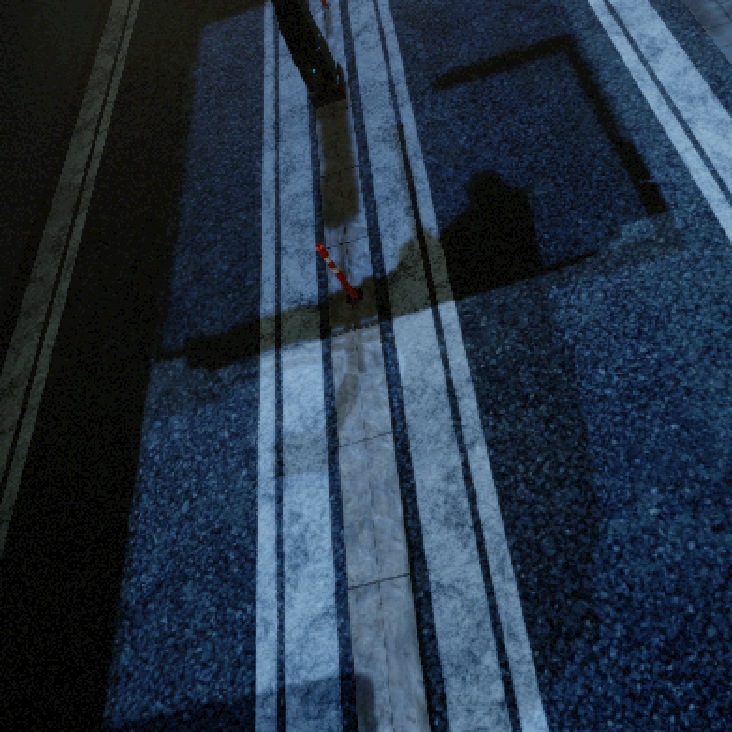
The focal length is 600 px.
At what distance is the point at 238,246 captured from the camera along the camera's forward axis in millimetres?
7798

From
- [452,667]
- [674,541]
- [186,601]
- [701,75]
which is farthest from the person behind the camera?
[701,75]

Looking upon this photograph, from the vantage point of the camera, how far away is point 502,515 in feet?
16.8

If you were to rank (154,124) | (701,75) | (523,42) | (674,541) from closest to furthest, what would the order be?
(674,541) < (701,75) < (523,42) < (154,124)

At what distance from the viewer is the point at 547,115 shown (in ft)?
22.7

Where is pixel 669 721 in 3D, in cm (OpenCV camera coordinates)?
(207, 238, 415)

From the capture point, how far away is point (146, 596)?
609 cm

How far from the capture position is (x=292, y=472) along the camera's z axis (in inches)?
239

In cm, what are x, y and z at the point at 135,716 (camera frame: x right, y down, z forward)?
(-181, 280, 564)

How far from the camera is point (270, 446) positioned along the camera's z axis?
6.30 meters

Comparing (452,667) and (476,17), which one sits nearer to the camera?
(452,667)

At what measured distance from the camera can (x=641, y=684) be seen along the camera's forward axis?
4287 millimetres

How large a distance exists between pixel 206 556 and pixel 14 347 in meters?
4.34

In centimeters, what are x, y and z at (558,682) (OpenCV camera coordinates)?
(142, 225, 450)

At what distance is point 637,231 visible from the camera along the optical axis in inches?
227

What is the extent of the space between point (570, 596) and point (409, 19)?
8359 millimetres

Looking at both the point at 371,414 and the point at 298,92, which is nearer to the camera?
the point at 371,414

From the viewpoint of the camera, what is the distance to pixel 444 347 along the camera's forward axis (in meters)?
6.04

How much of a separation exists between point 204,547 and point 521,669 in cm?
304

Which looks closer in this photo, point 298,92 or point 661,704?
point 661,704

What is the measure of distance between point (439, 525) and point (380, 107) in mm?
5709

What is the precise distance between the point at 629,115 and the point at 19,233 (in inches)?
337

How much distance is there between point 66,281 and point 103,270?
571 millimetres
